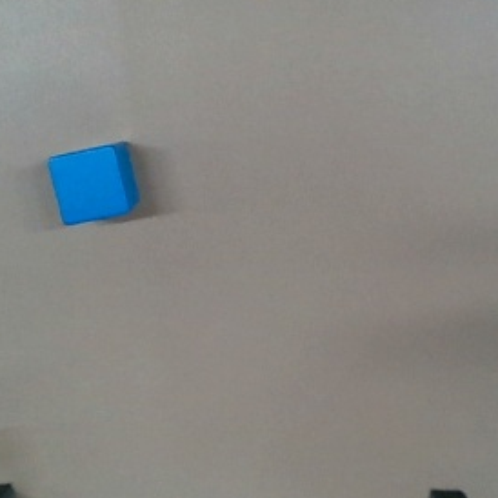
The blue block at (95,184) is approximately 6 cm in width.
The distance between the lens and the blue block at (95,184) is 49 cm.
